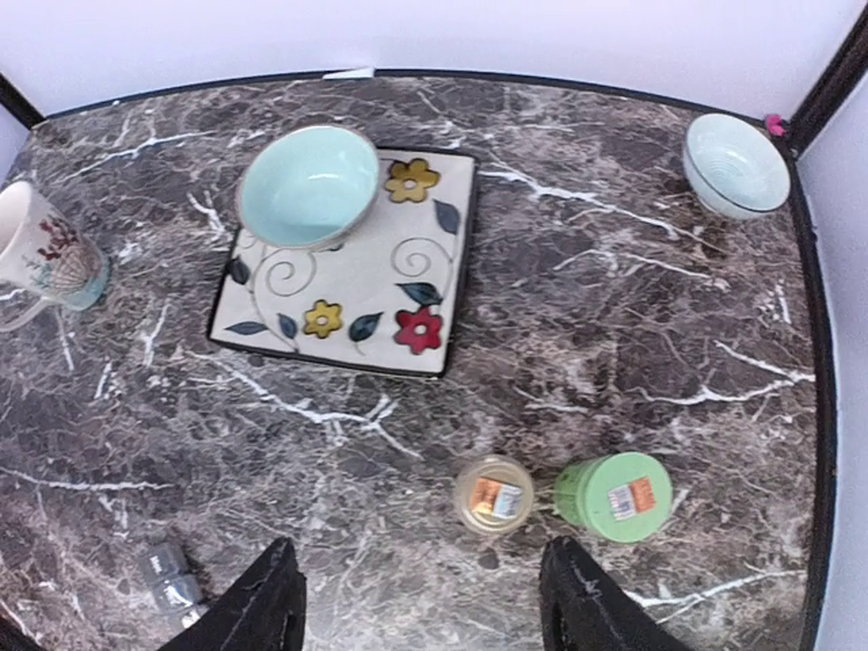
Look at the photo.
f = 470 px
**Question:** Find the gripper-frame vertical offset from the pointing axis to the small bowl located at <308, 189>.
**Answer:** up 0.030 meters

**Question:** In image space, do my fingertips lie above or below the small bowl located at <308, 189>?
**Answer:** below

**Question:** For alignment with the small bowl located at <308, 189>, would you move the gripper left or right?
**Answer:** left

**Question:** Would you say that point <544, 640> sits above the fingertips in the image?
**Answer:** no

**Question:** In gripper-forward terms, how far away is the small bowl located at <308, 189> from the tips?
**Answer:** 0.331 meters

